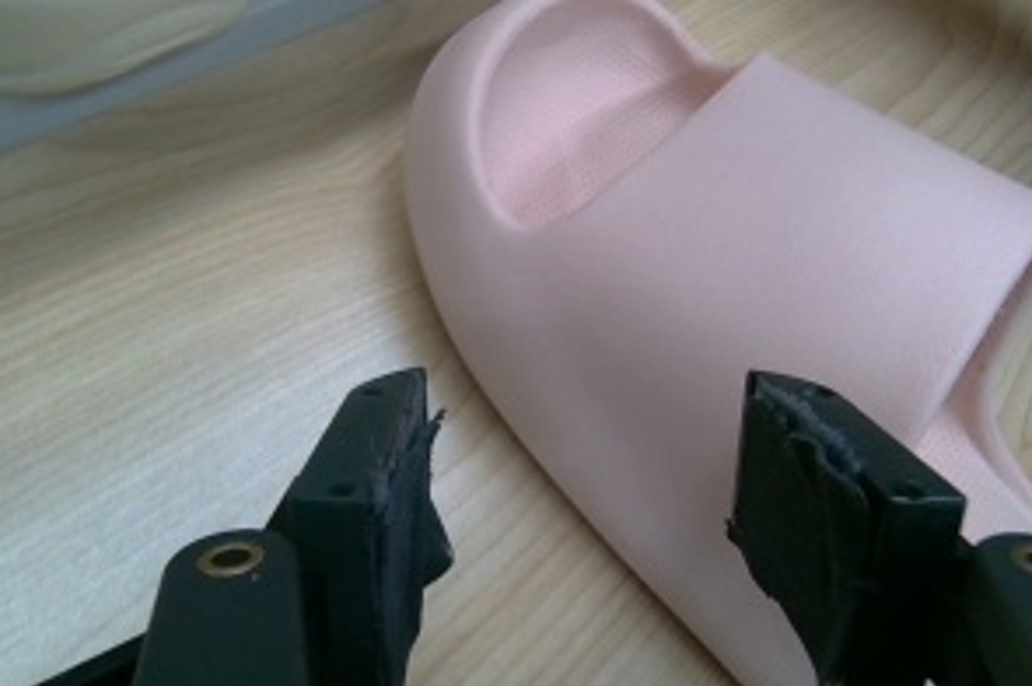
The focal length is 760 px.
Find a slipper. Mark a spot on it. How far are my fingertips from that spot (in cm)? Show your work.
Where the fingertips would meet: at (578, 433), depth ≈ 11.2 cm
Slipper: at (694, 225), depth ≈ 14.7 cm
Ahead = object depth - fingertip depth = 14.7 - 11.2 = 3.5 cm
Right of the fingertips ≈ 2.6 cm
Down from the fingertips ≈ -4.0 cm
Straight-line distance = √(ahead² + right² + down²) = √(3.5² + 2.6² + (-4.0)²) = 5.9 cm
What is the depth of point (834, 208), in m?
0.143
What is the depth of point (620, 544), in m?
0.169
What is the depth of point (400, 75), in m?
0.209
